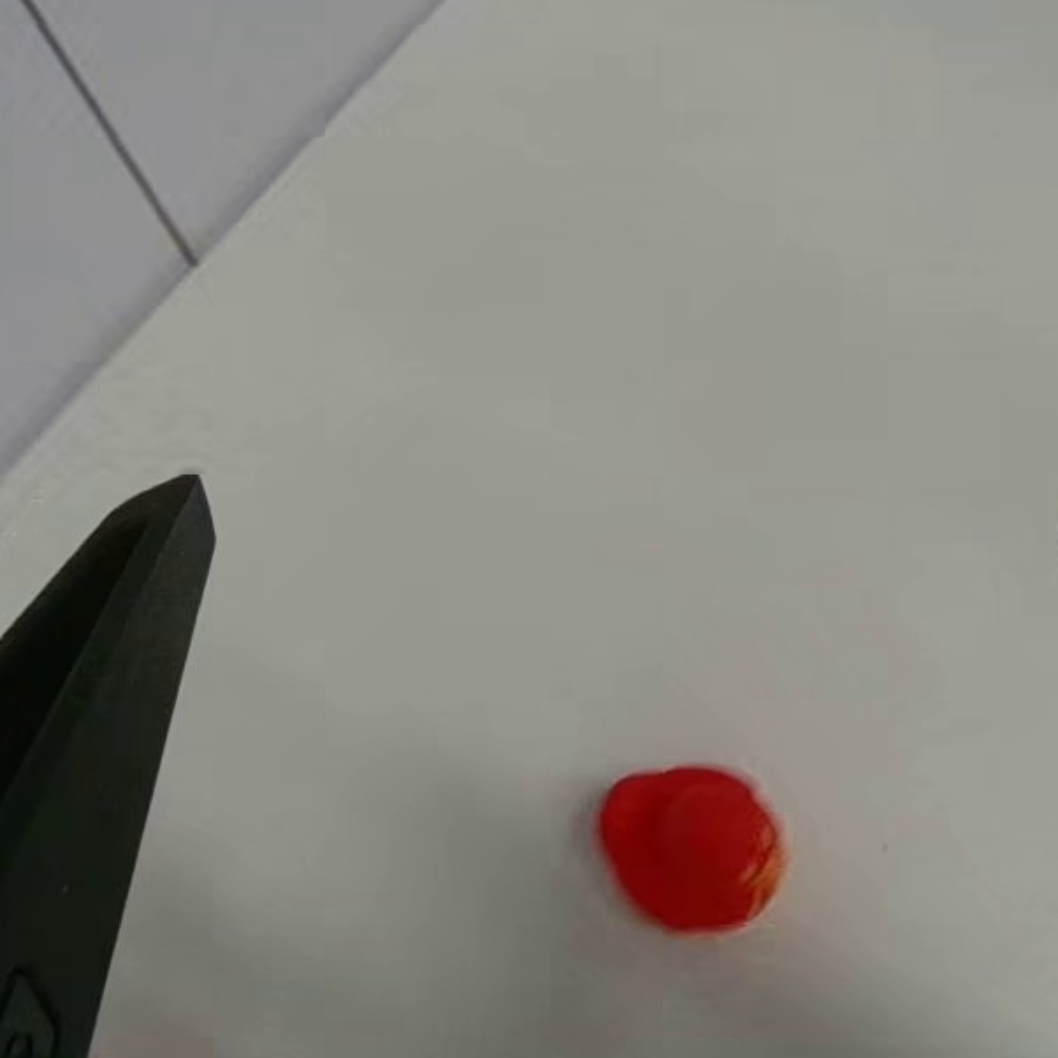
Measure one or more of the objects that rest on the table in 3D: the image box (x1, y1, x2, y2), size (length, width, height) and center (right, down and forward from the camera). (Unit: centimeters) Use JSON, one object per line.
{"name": "small red object", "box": [598, 766, 784, 931], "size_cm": [4.9, 3.6, 3.9], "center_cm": [4.4, 8.7, 30.0]}

